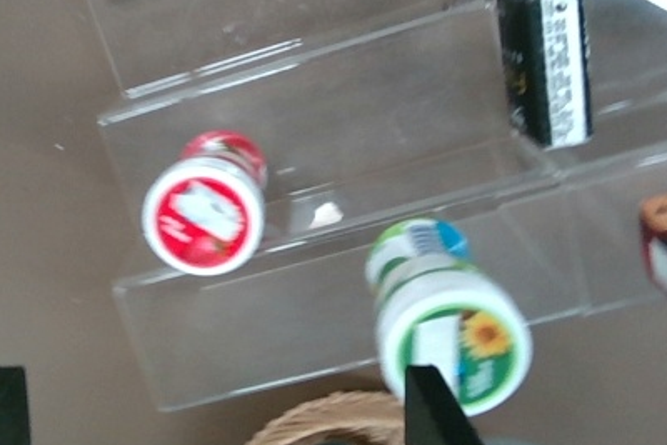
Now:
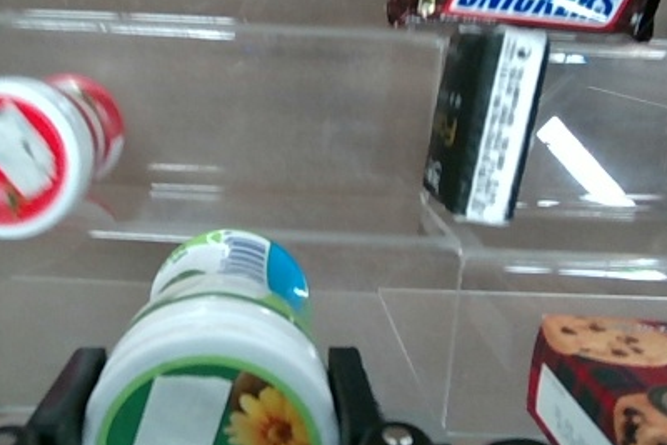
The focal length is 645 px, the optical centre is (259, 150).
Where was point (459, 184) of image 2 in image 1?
[540, 123]
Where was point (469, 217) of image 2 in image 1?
[556, 145]
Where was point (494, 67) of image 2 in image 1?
[540, 26]
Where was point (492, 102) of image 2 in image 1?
[547, 53]
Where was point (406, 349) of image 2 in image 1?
[537, 259]
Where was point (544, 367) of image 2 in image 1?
[652, 243]
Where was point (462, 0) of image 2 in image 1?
out of view
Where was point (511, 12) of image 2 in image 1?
out of view
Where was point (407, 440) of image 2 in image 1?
on the gripper
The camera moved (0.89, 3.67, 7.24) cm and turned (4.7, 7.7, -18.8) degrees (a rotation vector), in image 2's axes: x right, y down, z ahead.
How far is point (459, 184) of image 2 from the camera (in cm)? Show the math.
Match in image 1: (540, 123)
Lens distortion: small
Without the rotation = (540, 123) rotated by (-4.7, -7.7, 18.8) degrees = (430, 250)
Parallax in y = 250 - 184 = 66 px
Pixels from centre = 250 - 150 = 100 px
Depth = (focal length · move down - pixels from centre · move ahead) / parallax = (645 · 3.67 - 100 · 7.24) / 66 = (2367.15 - 724) / 66 = 1643.15 / 66 = 24.9 cm
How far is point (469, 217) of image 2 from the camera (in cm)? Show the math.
Match in image 1: (556, 145)
Lens distortion: small
Without the rotation = (556, 145) rotated by (-4.7, -7.7, 18.8) degrees = (438, 275)
Parallax in y = 275 - 217 = 58 px
Pixels from centre = 275 - 150 = 125 px
Depth = (focal length · move down - pixels from centre · move ahead) / parallax = (645 · 3.67 - 125 · 7.24) / 58 = (2367.15 - 905) / 58 = 1462.15 / 58 = 25.2 cm
